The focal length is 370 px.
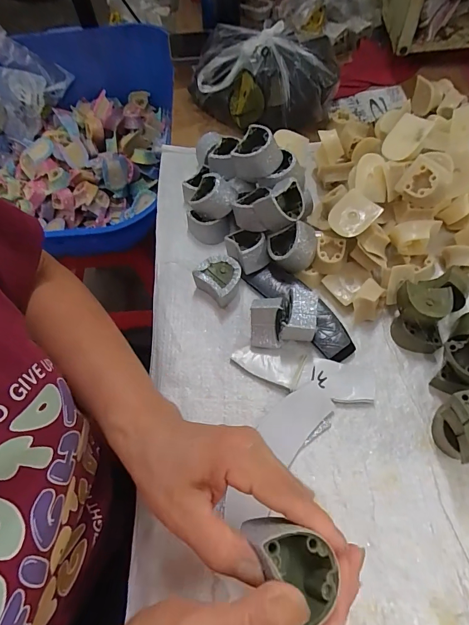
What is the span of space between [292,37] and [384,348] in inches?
17.07

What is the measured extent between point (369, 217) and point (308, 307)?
11.4 centimetres

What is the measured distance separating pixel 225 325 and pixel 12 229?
22.8cm

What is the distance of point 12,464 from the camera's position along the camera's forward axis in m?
0.205

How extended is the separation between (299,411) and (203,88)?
0.455 meters

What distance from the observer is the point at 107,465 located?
372 millimetres

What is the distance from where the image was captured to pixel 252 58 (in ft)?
1.597

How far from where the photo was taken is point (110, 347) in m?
0.301

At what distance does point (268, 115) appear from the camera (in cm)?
49.8

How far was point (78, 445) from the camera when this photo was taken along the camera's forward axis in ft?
0.843

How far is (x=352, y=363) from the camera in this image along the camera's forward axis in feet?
1.275

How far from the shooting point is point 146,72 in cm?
85.2

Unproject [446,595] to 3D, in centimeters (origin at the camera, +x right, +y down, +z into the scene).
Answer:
(17.0, 22.6, 29.5)

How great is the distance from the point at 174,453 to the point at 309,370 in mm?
191

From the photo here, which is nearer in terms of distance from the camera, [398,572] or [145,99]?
[398,572]

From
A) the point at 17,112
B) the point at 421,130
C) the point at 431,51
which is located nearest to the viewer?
the point at 421,130

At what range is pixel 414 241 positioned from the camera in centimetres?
39.6

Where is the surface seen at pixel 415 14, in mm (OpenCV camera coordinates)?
(252, -414, 511)

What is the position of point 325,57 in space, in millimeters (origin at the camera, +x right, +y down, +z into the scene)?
(120, -339, 489)

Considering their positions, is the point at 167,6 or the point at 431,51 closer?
the point at 431,51

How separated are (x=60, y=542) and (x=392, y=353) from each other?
338mm

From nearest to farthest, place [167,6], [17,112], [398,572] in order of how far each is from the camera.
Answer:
[398,572]
[17,112]
[167,6]

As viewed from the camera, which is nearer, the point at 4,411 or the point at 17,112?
the point at 4,411
